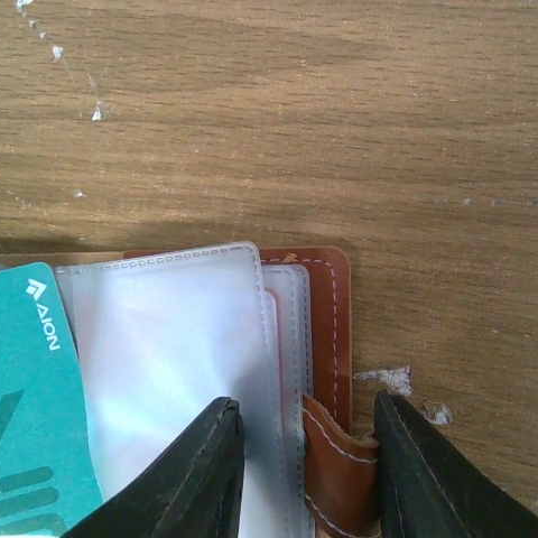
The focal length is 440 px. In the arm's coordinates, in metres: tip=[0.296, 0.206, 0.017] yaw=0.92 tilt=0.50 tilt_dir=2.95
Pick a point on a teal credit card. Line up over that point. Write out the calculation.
Teal credit card: at (20, 475)
Spot straight below the gripper: (310, 421)
Gap right in the image ≈ -0.070 m
Gap up in the image ≈ -0.016 m
Image right, in the arm's axes = (cos(yaw), sin(yaw)) = (cos(0.92), sin(0.92)) = (0.606, 0.796)
Image up, in the arm's axes = (-sin(yaw), cos(yaw)) = (-0.796, 0.606)
Move = gap right * image right + gap up * image up = -0.070 * (0.606, 0.796) + (-0.016) * (-0.796, 0.606) = (-0.030, -0.065) m
Goal = tip + move = (0.296, 0.206) + (-0.030, -0.065) = (0.266, 0.141) m
Distance to move = sqrt((-0.030)^2 + (-0.065)^2) = 0.072 m
Lined up before moving (within 0.02 m)? 0.072 >= 0.02, so no
